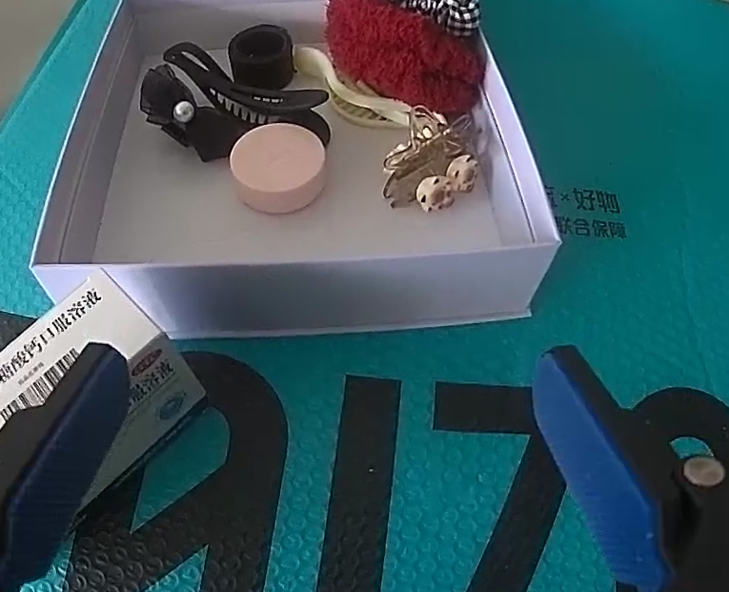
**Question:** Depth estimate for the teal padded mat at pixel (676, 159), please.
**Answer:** approximately 346 millimetres

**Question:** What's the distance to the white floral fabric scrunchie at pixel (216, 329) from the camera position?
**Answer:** I can't tell, because I don't see any white floral fabric scrunchie.

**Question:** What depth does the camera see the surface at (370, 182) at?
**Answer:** approximately 323 millimetres

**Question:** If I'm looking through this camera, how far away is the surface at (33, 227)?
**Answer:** approximately 300 millimetres

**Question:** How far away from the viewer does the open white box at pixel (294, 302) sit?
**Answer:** approximately 254 millimetres

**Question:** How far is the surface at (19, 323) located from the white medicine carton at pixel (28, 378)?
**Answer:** approximately 113 millimetres

